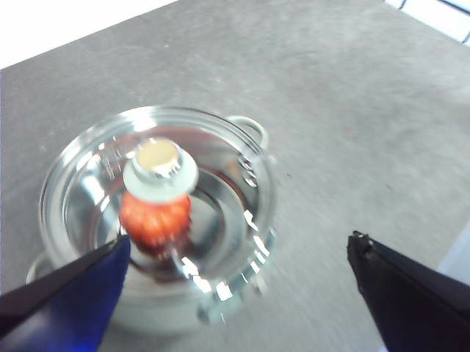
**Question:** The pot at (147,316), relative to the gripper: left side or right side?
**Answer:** left

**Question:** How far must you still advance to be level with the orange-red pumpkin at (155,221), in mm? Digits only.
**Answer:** 220

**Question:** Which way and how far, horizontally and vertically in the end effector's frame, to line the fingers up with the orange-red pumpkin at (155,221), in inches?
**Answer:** left by 3.8 / down by 4.2

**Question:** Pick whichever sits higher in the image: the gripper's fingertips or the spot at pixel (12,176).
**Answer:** the spot at pixel (12,176)

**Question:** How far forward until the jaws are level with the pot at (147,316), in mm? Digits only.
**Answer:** 152

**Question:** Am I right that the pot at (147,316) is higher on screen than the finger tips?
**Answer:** no

